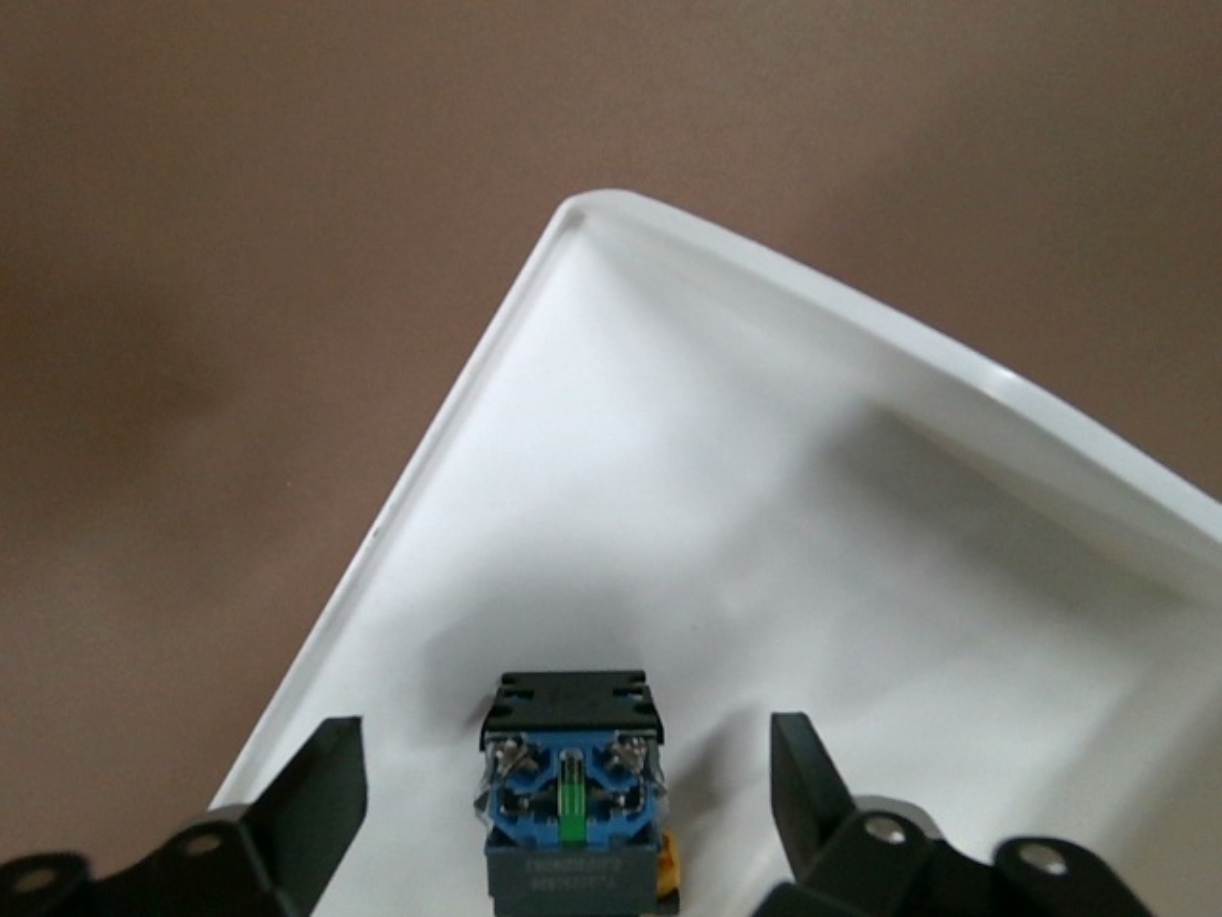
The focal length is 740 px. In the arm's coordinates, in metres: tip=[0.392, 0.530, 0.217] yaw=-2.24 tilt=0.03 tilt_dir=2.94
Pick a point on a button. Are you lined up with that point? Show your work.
Button: pixel (569, 791)
Going straight down, the gripper lands at: (566, 730)
Gap right in the picture ~ 0.001 m
Gap up in the picture ~ 0.000 m
Picture right, in the arm's axes = (cos(yaw), sin(yaw)) = (cos(-2.24), sin(-2.24)) = (-0.620, -0.784)
Picture up, in the arm's axes = (-sin(yaw), cos(yaw)) = (0.784, -0.620)
Move = gap right * picture right + gap up * picture up = 0.001 * (-0.620, -0.784) + 0.000 * (0.784, -0.620) = (-0.001, -0.001) m
New position = tip + move = (0.392, 0.530) + (-0.001, -0.001) = (0.391, 0.529) m
Length of the move = sqrt((-0.001)**2 + (-0.001)**2) = 0.001 m
Lined up (within 0.02 m)? 0.001 < 0.02, so yes
